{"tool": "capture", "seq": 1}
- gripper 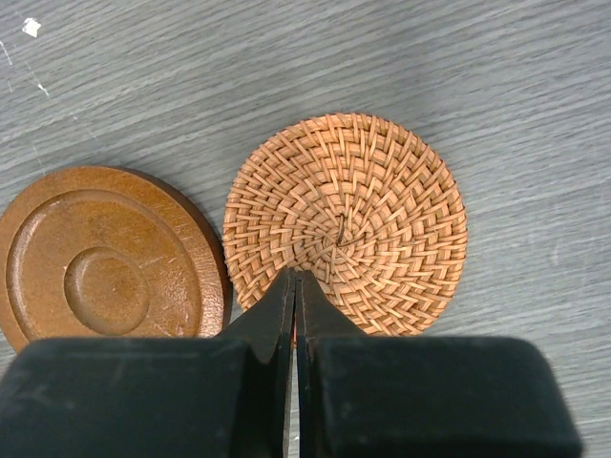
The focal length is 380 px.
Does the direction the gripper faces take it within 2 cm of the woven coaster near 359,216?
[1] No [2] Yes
1
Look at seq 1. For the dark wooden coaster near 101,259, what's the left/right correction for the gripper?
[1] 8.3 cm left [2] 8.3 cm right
1
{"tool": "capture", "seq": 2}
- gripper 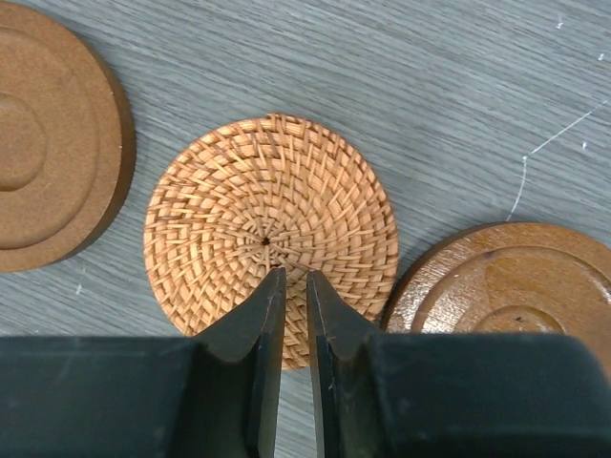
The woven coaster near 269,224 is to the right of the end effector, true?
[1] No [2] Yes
1
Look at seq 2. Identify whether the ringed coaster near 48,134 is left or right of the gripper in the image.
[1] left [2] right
1
